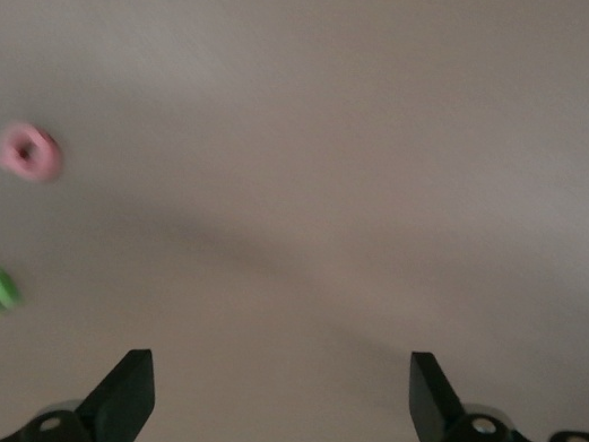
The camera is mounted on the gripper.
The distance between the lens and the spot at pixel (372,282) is 28.0 cm.
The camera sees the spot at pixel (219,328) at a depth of 29.8 cm.
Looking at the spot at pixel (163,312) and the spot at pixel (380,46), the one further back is the spot at pixel (163,312).
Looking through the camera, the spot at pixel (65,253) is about 30.4 cm away.
